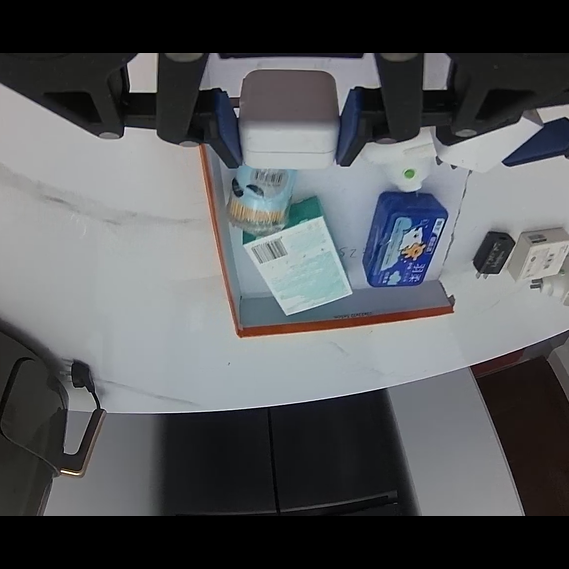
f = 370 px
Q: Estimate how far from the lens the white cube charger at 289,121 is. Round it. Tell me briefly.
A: Approximately 0.11 m.
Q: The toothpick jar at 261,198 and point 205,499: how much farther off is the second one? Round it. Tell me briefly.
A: Around 0.87 m, I think.
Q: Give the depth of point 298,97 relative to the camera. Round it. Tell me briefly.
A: I'd say 0.12 m.
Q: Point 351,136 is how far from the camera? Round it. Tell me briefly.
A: Around 0.10 m.
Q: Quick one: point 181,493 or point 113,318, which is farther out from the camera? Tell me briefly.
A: The farther one is point 181,493.
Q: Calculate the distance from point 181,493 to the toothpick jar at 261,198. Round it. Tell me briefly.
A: ~1.26 m
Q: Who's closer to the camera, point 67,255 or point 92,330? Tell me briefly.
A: Point 67,255, I think.
